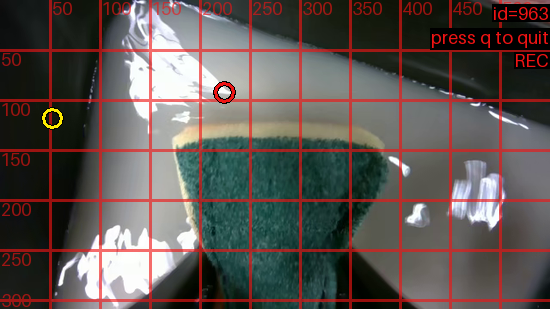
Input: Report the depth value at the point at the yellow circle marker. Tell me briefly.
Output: Looks like 77 millimetres.
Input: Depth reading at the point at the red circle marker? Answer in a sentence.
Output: It's roughly 89 millimetres from the lens.
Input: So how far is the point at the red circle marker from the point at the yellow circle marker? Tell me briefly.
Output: About 48 millimetres.
